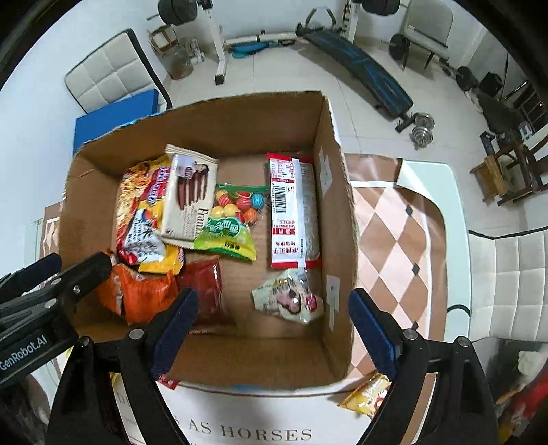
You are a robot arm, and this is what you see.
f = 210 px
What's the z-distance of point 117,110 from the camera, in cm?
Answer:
Around 55.2 cm.
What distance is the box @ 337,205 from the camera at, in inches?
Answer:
Around 6.6 in.
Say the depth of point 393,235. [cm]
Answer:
Around 24.1 cm.
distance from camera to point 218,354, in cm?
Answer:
Around 17.7 cm.
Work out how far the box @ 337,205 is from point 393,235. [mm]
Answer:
Around 128 mm.
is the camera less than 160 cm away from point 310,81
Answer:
Yep.
